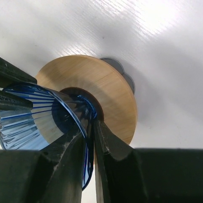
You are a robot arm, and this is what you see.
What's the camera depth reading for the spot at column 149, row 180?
Somewhere near 30 millimeters.
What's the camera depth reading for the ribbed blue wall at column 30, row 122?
Somewhere near 164 millimeters.
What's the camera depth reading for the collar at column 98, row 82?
Somewhere near 152 millimeters.
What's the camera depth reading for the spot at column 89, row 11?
Somewhere near 223 millimeters.
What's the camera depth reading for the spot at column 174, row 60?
Somewhere near 212 millimeters.
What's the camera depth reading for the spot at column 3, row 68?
Somewhere near 104 millimeters.
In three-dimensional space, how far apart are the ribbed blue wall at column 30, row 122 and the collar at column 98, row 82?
The distance is about 80 millimeters.
